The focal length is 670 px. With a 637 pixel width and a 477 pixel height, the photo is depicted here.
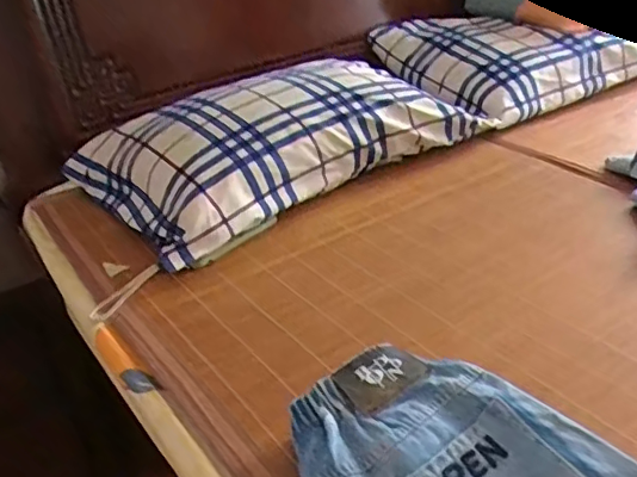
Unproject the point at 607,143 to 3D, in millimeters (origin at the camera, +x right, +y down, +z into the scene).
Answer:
(494, -162, 1141)

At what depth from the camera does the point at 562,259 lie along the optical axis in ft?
2.86

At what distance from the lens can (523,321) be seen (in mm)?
768

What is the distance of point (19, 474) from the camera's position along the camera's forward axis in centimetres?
112.8

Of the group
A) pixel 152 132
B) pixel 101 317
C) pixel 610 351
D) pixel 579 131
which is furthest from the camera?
pixel 579 131

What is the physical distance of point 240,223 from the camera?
0.93m

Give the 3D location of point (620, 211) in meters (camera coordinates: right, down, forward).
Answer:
(0.425, -0.038, 0.939)

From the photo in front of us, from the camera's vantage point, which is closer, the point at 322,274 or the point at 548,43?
the point at 322,274

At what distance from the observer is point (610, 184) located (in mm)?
1013

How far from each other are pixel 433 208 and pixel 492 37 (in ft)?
1.70

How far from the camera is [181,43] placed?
4.838 feet

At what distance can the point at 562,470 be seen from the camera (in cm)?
55.7

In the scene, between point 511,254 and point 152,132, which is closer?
point 511,254

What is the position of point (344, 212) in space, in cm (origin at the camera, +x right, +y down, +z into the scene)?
(3.9, -3.9, 102.6)

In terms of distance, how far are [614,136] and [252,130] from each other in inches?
24.95

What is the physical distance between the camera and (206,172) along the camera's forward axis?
95.0cm

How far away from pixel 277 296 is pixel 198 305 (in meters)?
0.10

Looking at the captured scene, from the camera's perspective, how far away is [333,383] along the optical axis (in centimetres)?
62.9

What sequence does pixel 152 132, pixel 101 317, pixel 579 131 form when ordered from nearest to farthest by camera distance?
pixel 101 317, pixel 152 132, pixel 579 131

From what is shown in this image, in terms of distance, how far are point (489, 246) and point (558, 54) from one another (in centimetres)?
57.8

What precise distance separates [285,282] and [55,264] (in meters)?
0.35

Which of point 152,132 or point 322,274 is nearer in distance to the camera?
point 322,274

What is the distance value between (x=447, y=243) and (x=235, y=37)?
0.85m
